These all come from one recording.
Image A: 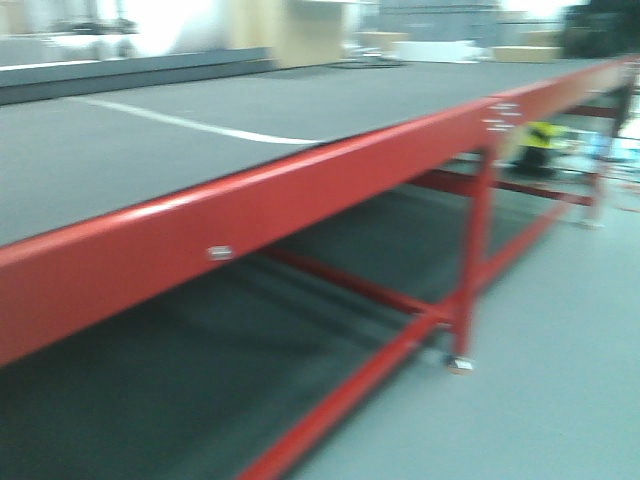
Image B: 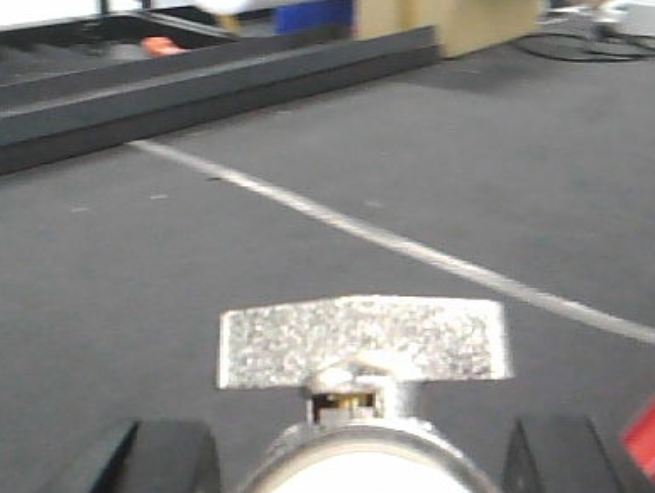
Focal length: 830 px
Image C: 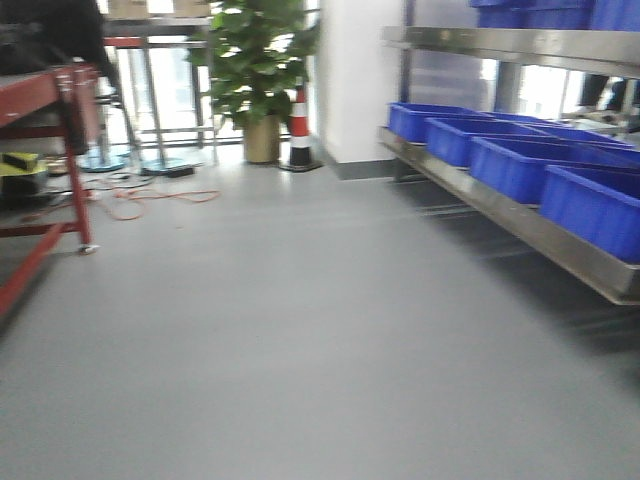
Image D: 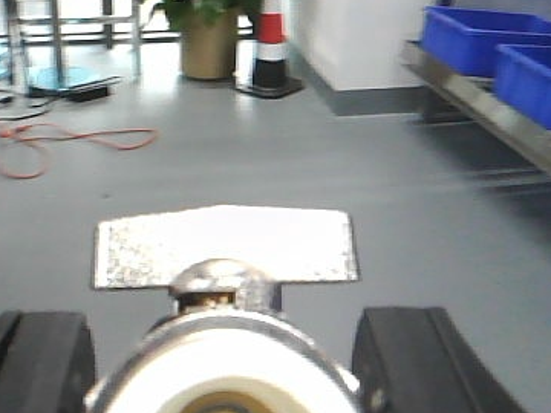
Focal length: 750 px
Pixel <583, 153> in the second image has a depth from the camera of 1.2 meters.
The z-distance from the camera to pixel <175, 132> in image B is 1.3 meters.
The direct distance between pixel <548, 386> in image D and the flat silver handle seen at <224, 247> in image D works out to 1.7 meters.
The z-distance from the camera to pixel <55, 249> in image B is 0.9 meters.
